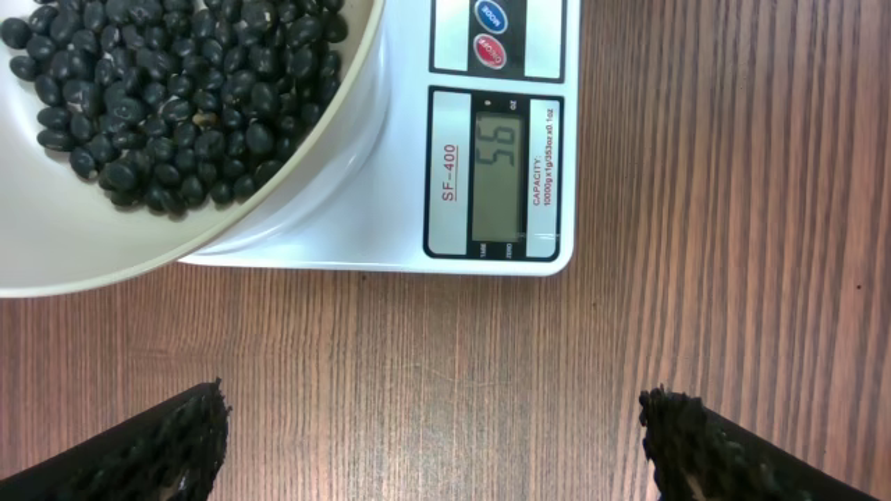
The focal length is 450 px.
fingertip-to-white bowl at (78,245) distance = 11.8 cm
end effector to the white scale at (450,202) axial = 9.8 cm
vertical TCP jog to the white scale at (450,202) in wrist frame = 1.1 cm up
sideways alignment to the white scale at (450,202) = 0.2 cm to the right
